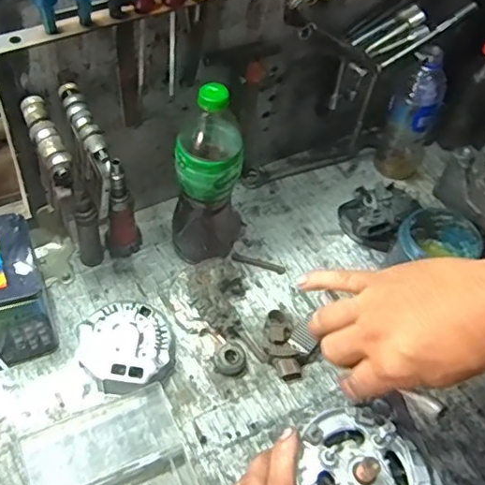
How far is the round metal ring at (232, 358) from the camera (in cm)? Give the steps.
Endpoints: (230, 342), (230, 377)
Real size ≈ 4.1 cm
Apparent size = 377 - 342 = 35 px
Focal length ≈ 560 px
Distance = focal length × real size / apparent size = 560 × 4.1 / 35 = 65.6 cm
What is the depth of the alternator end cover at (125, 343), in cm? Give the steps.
Endpoints: (77, 348), (174, 348)
Real size ≈ 11.5 cm
Apparent size = 174 - 77 = 97 px
Distance = focal length × real size / apparent size = 560 × 11.5 / 97 = 66.4 cm
